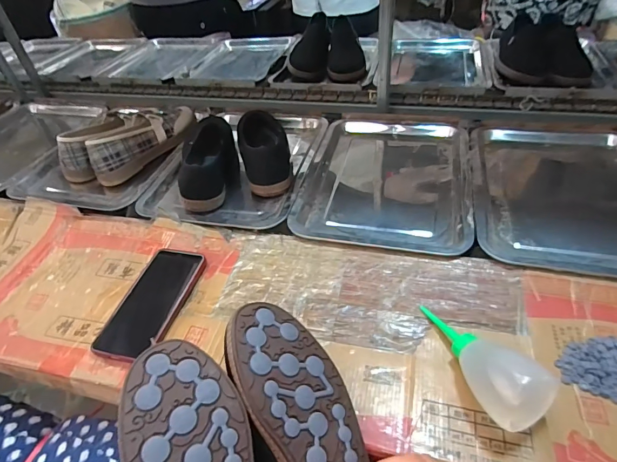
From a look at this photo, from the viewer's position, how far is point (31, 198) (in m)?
0.674

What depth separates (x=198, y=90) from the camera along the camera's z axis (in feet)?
3.501

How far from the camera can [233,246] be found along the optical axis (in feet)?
1.881

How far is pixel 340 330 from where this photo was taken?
456 millimetres

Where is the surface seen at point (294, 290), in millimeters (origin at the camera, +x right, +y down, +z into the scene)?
(-19, 77, 508)

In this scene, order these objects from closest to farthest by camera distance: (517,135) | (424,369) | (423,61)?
1. (424,369)
2. (517,135)
3. (423,61)

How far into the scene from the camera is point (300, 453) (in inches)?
12.73

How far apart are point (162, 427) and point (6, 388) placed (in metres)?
1.209

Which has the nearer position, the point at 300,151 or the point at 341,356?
the point at 341,356

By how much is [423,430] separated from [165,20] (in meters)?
2.107

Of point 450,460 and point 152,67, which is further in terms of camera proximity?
point 152,67

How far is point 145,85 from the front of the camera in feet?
3.637

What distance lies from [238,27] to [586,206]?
6.706ft

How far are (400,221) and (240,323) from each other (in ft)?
1.057

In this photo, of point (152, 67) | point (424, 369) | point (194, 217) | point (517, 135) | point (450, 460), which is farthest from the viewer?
point (152, 67)

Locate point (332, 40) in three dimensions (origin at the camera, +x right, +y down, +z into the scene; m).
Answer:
(0.066, -0.538, 1.098)

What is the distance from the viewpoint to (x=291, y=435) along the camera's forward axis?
12.88 inches

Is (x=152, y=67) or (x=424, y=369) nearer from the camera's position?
(x=424, y=369)

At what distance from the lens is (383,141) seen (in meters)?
0.785

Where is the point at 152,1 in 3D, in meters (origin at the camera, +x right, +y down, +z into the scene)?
(-0.747, -1.098, 1.857)

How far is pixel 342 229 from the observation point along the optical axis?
58.9cm

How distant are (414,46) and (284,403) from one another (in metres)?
1.149

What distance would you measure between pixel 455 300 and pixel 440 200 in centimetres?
20.2
